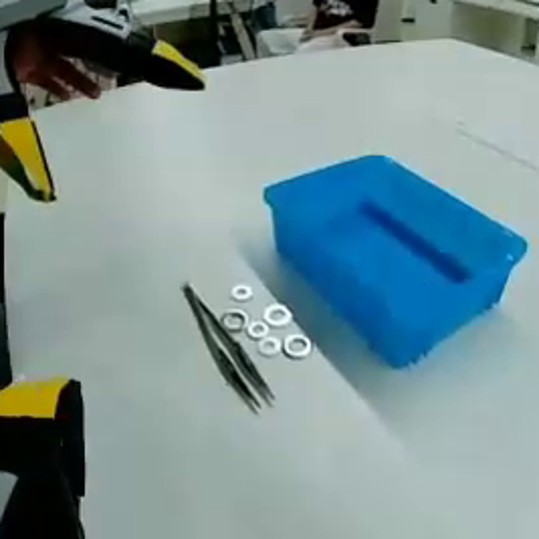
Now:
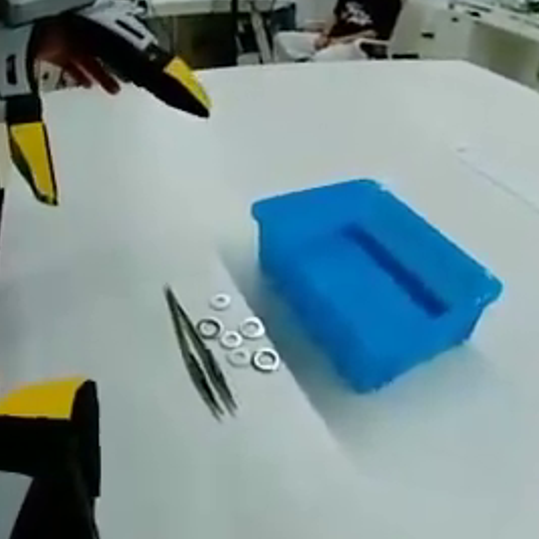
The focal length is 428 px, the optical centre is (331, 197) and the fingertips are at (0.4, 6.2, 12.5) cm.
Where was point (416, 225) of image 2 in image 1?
[433, 194]
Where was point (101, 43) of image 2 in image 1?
[80, 42]
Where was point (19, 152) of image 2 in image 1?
[7, 148]
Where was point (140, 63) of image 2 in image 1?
[123, 52]
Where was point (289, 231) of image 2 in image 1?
[305, 213]
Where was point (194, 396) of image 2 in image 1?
[227, 390]
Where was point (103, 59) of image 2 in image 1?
[85, 59]
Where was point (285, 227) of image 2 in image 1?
[300, 209]
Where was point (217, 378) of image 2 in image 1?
[249, 370]
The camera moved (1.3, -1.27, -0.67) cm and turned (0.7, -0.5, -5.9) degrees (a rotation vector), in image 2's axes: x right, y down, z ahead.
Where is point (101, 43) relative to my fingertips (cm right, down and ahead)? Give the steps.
Same point in image 1: (80, 42)
Lens distortion: too large to triangulate
Depth ≈ 25.4 cm
Right of the camera ≈ -16.0 cm
Down from the camera ≈ -10.7 cm
Offset = (right, down, depth) − fingertips = (-16.0, -10.7, 25.4) − (0.4, 6.2, 12.5) = (-16.4, -16.9, 12.9) cm
Between the fingers? no
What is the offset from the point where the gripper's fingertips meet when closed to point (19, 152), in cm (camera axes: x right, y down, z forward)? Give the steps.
Same point in image 1: (7, 148)
Lens distortion: too large to triangulate
Depth ≈ 21.1 cm
Right of the camera ≈ -19.2 cm
Down from the camera ≈ -2.7 cm
Offset = (right, down, depth) − fingertips = (-19.2, -2.7, 21.1) − (0.4, 6.2, 12.5) = (-19.6, -8.9, 8.6) cm
Between the fingers? no
